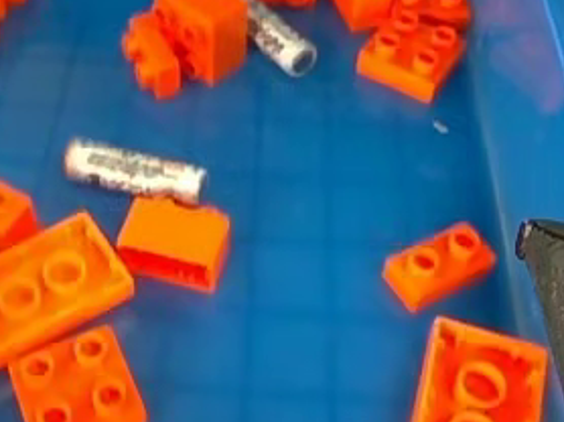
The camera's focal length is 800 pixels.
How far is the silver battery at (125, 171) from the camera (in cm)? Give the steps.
Real size ≈ 4.7 cm
Edge pixels: (66, 157), (202, 189)
Size in the image = √((202 - 66)² + (189 - 157)²) = 140 px
Depth = focal length · real size / size in the image = 800 · 4.7 / 140 = 26.9 cm
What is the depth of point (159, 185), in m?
0.25
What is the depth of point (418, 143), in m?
0.27
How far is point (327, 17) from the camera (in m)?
0.32
